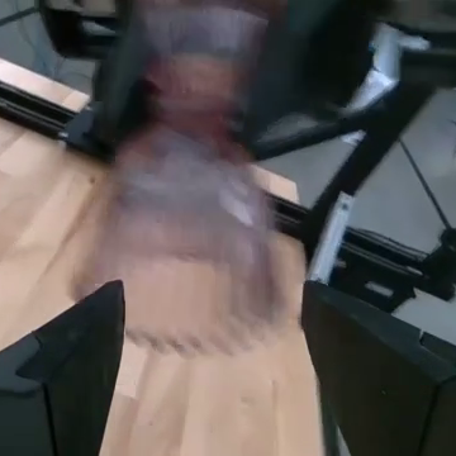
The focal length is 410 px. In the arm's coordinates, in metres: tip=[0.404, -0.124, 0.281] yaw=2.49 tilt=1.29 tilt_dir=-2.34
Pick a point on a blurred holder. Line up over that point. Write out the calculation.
Blurred holder: pixel (195, 241)
Spot straight below the gripper: (217, 303)
Error right in the image ≈ -0.010 m
Error up in the image ≈ 0.013 m
Image right, in the arm's axes = (cos(yaw), sin(yaw)) = (cos(2.49), sin(2.49)) = (-0.795, 0.606)
Image up, in the arm's axes = (-sin(yaw), cos(yaw)) = (-0.606, -0.795)
Move = error right * image right + error up * image up = -0.010 * (-0.795, 0.606) + 0.013 * (-0.606, -0.795) = (0.000, -0.016) m
New position = tip + move = (0.404, -0.124) + (0.000, -0.016) = (0.404, -0.140) m
Length of the move = sqrt(0.000^2 + (-0.016)^2) = 0.016 m
Lined up before moving (within 0.02 m)? 0.016 < 0.02, so yes
